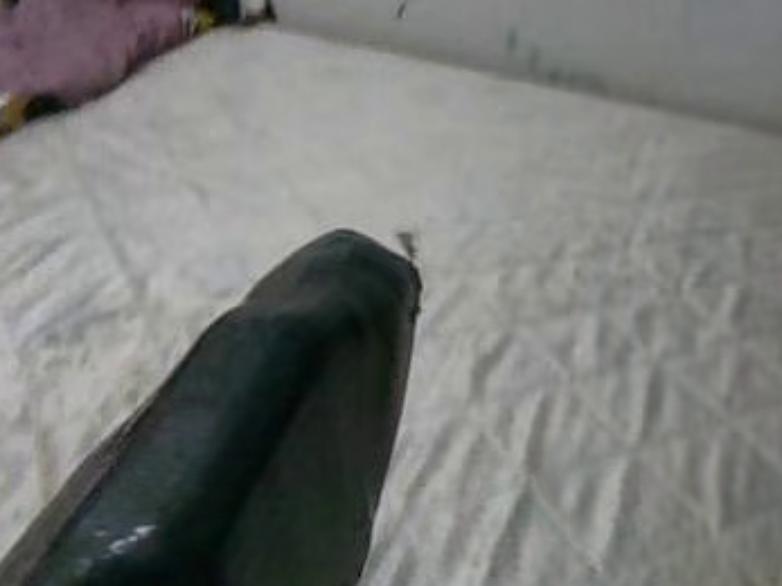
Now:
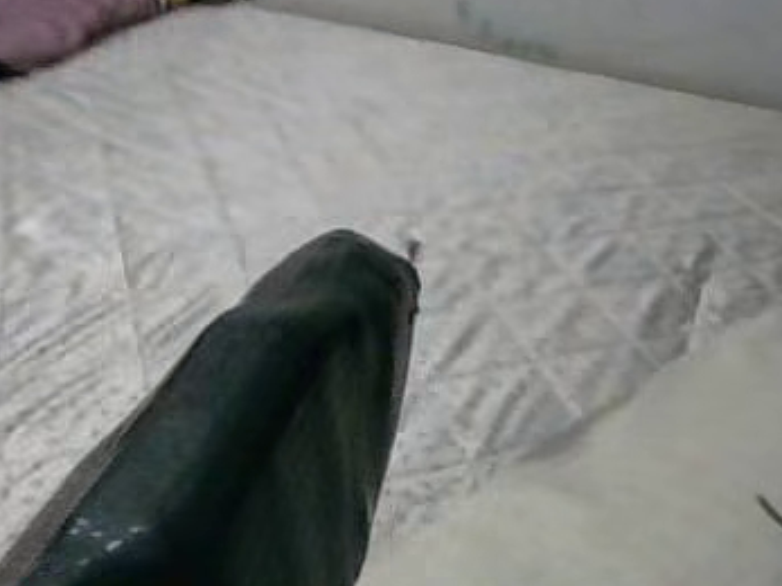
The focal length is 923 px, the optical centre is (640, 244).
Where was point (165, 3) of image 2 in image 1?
[194, 27]
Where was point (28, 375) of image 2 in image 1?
hidden
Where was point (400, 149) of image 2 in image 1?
[496, 191]
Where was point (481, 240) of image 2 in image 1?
[618, 290]
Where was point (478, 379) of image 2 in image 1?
[679, 444]
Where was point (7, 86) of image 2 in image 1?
[61, 122]
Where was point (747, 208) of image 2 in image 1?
out of view
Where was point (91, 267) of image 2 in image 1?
hidden
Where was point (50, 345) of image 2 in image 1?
hidden
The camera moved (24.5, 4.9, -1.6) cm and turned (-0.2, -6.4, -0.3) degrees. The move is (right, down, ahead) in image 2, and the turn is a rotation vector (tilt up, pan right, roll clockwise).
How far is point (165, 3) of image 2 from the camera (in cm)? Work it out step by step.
Same point in image 1: (194, 27)
Lens distortion: small
With the camera's turn undone = (194, 27) rotated by (0.2, 6.4, 0.3) degrees = (316, 32)
Disparity in x = 316 - 165 = 151 px
Pixels from centre = 316 - 640 = -324 px
Depth = (focal length × move right - pixels from centre × move ahead) / disparity = (923 × 24.5 - (-324) × (-1.6)) / 151 = (22613.5 - 518.4) / 151 = 22095.1 / 151 = 146.3 cm
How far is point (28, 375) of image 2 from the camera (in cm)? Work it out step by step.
Same point in image 1: hidden, so can't triangulate
Estimated depth ≈ 69.4 cm
